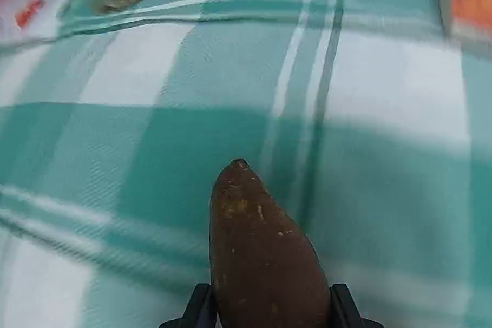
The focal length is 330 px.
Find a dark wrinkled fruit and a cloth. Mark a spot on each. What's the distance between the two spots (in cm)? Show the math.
Dark wrinkled fruit: at (268, 279), depth ~ 10.5 cm
Cloth: at (481, 208), depth ~ 13.2 cm
Offset across the image ~ 10.1 cm
Depth offset = 13.2 - 10.5 = 2.7 cm
Total distance = sqrt(offset across the image**2 + depth offset**2) = sqrt(10.1**2 + 2.7**2) = 10.5 cm
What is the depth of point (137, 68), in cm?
20.0
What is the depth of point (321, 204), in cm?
14.7
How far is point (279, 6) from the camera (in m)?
0.20
